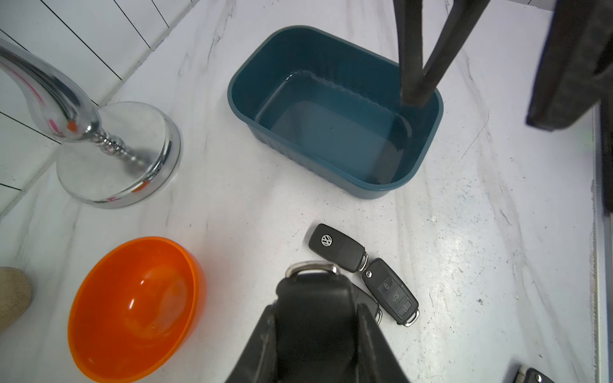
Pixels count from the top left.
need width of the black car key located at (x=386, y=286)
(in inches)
Close to 1.3 in.
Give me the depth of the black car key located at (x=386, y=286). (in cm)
22.8 cm.
